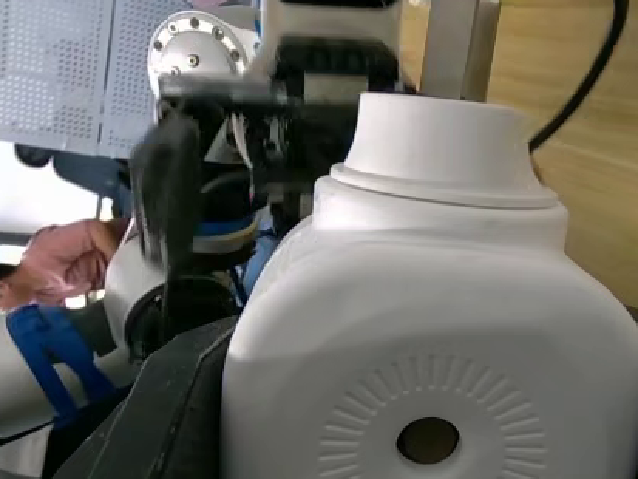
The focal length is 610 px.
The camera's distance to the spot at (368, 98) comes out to 8.3 cm.
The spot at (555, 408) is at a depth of 7.3 cm.
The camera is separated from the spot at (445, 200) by 7.6 cm.
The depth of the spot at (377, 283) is 7.2 cm.
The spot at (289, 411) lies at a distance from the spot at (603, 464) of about 4.1 cm.
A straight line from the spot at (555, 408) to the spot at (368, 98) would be 4.8 cm long.
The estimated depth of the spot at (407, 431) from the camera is 7.9 cm.
